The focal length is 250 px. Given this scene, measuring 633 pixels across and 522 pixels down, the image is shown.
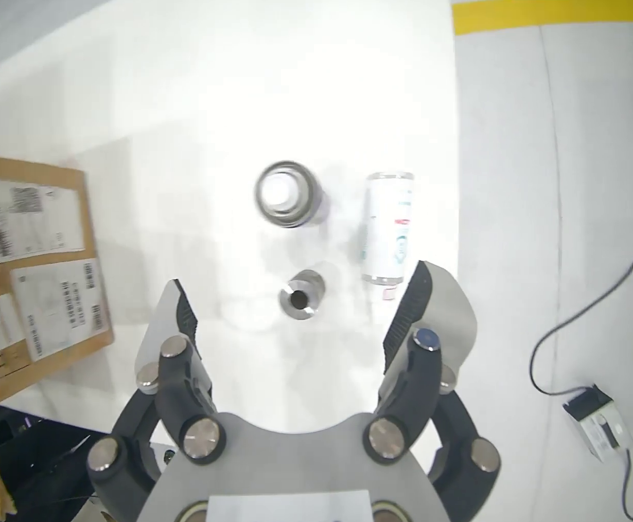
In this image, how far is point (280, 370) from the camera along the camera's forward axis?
29.5 cm

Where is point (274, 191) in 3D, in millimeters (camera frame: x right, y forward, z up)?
(-25, 144, 40)

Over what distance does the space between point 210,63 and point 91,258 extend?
0.276 meters

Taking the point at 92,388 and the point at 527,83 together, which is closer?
the point at 92,388

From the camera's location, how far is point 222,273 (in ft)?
0.930

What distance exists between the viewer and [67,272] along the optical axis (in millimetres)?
272

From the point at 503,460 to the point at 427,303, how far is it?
1.108 m

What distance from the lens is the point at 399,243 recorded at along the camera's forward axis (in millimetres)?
210

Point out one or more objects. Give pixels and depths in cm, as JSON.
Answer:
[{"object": "small metal cylinder", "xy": [302, 294], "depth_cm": 22.4}, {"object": "upright small can", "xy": [287, 200], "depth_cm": 14.7}, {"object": "white bottle", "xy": [388, 229], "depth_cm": 20.7}]

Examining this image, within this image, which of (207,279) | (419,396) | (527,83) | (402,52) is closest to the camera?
(419,396)

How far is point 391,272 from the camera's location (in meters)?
0.215

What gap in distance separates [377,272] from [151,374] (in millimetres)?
176

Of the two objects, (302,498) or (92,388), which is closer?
(302,498)

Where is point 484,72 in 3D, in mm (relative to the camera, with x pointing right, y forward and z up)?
(479, 665, 534)

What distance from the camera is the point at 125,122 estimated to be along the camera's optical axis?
0.270m

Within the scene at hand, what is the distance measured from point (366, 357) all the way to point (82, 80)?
475mm

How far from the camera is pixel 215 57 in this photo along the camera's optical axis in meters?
0.242

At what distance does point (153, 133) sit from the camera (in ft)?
0.875
